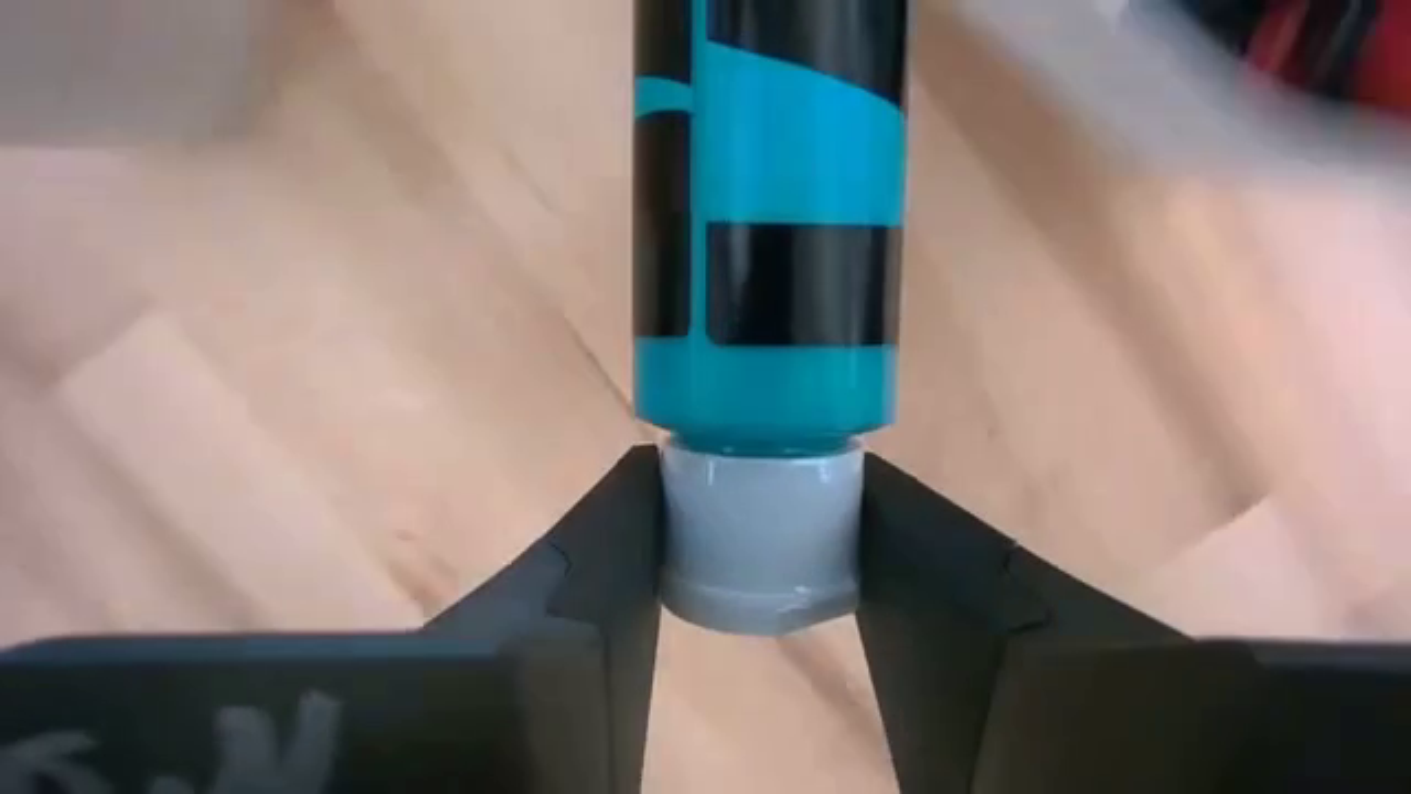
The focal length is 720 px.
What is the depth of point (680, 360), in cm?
8.2
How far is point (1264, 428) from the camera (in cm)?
20.5
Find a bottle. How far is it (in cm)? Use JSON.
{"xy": [772, 76], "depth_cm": 7.5}
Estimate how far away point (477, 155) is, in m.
0.19
